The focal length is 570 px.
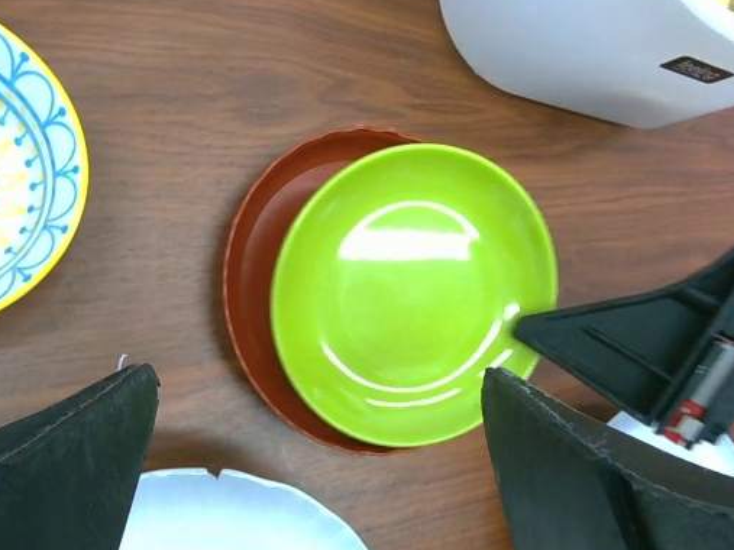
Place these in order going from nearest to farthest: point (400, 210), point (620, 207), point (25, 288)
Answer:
point (25, 288), point (400, 210), point (620, 207)

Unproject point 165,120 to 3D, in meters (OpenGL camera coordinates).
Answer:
(-0.099, 0.075, -0.274)

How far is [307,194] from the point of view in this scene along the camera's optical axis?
0.30 meters

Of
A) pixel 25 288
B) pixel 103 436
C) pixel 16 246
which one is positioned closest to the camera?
pixel 103 436

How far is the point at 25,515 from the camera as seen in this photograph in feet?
0.28

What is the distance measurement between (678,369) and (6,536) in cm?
26.1

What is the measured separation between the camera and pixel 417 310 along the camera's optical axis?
0.30 m

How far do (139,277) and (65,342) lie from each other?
43 millimetres

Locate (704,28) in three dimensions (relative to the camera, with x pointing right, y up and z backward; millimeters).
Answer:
(149, 109, -254)

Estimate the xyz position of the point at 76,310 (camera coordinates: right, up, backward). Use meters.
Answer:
(-0.130, -0.016, -0.247)

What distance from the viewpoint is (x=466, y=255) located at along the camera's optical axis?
0.30 metres

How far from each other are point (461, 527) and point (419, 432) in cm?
8.4

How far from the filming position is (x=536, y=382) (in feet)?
1.19

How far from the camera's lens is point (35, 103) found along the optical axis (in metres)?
0.21

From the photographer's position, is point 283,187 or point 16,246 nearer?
point 16,246

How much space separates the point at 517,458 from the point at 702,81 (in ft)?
0.98

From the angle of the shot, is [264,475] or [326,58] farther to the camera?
[326,58]

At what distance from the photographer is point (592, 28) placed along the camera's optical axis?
285mm

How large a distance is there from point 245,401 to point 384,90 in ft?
0.64

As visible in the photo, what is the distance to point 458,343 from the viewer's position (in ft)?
1.00

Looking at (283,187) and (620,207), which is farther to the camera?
(620,207)

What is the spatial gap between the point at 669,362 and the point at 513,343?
0.252 feet

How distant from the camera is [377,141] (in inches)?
12.28
